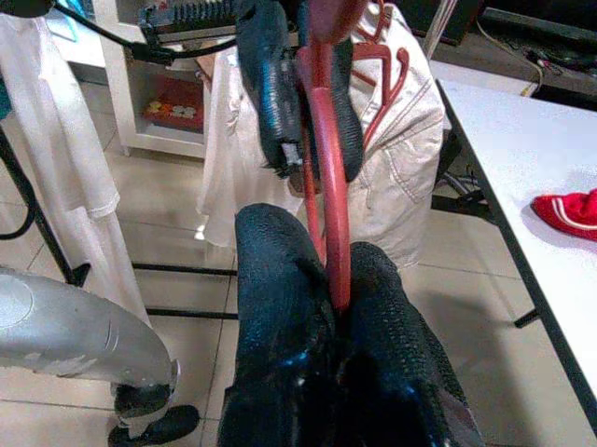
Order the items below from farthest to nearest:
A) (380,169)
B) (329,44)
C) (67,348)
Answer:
1. (380,169)
2. (67,348)
3. (329,44)

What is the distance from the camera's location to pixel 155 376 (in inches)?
21.22

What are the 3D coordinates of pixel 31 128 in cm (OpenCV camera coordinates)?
(-35.3, -12.5, 50.7)

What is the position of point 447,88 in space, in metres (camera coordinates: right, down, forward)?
(0.251, -0.221, 0.627)

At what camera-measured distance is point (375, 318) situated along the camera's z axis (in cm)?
6.5

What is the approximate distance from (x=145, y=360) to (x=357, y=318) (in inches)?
20.51

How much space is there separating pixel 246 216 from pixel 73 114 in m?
0.52

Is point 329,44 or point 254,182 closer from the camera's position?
point 329,44

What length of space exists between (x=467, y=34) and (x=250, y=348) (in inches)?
51.80

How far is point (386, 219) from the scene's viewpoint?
1.943 ft

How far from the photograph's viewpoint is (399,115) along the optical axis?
499mm

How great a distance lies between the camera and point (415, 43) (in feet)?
1.57

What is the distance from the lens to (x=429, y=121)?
1.612ft

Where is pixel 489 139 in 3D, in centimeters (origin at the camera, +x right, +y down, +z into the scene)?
(27.3, -11.6, 53.4)

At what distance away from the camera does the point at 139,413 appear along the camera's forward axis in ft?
1.86

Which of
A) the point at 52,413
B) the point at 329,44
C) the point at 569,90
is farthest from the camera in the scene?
the point at 569,90

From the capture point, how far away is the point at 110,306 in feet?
1.52

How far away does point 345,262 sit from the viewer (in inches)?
2.75

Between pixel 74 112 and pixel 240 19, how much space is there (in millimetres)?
470

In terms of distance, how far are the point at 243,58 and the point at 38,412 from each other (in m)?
0.94

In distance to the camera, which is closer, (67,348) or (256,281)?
(256,281)

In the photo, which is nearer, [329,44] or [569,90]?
[329,44]

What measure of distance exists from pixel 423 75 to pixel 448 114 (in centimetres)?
12.9
